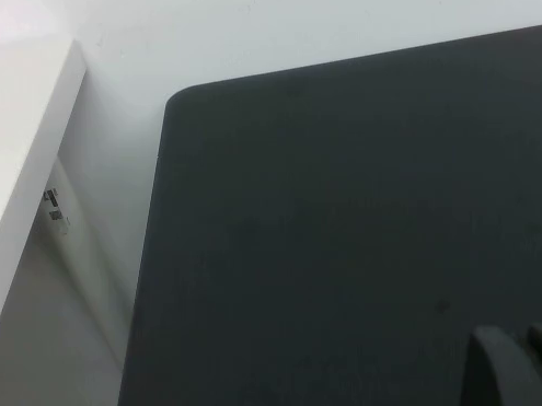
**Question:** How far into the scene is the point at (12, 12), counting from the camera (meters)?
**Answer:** 0.605 meters

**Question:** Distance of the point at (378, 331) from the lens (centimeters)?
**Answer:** 39.5 centimeters

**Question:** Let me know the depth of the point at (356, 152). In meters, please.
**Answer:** 0.533 meters

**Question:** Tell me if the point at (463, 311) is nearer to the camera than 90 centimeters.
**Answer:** yes

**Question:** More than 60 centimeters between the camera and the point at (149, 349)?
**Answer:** no

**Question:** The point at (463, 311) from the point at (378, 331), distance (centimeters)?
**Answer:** 5.2 centimeters

